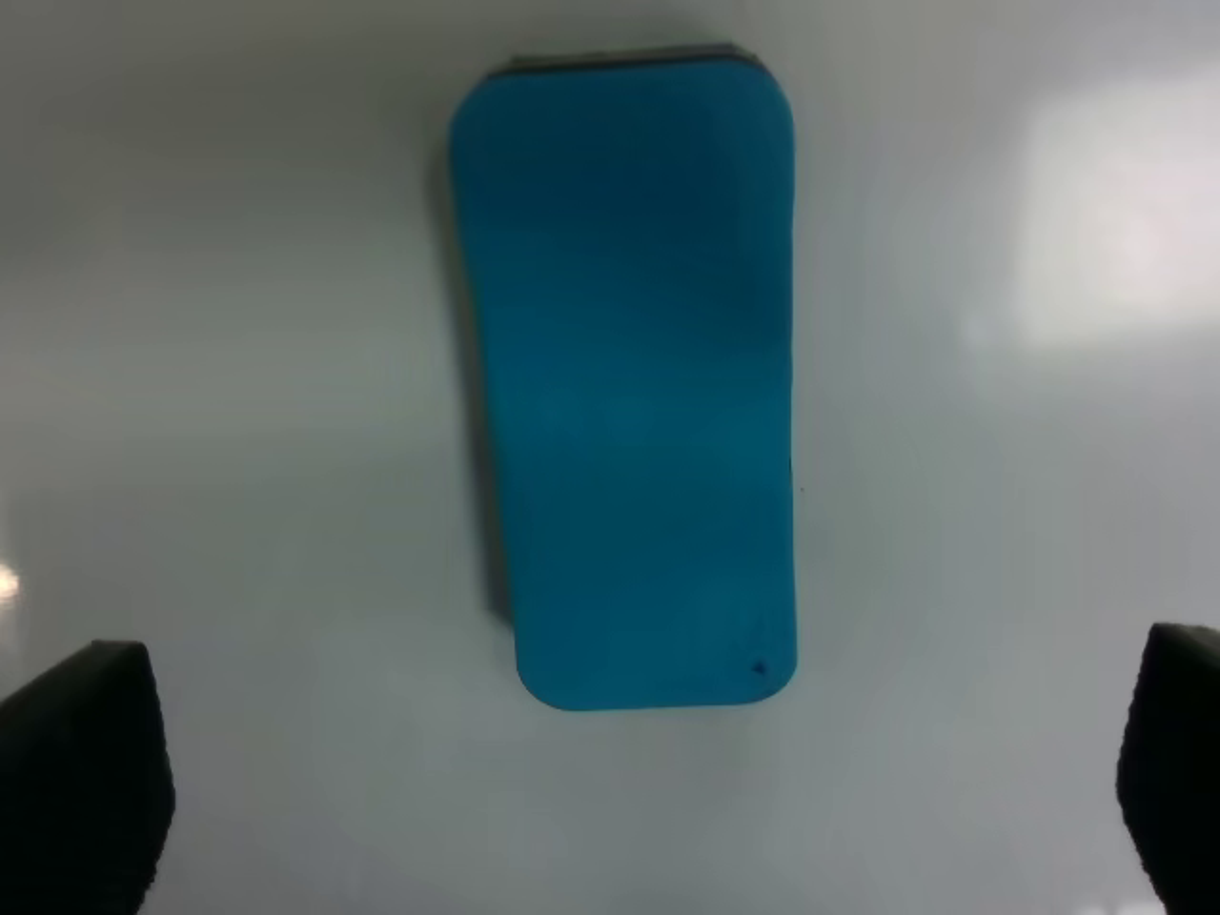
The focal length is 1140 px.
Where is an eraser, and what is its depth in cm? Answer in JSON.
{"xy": [628, 384], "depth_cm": 18.6}
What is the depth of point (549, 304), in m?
0.181
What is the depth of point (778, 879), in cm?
24.5
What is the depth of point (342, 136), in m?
0.188
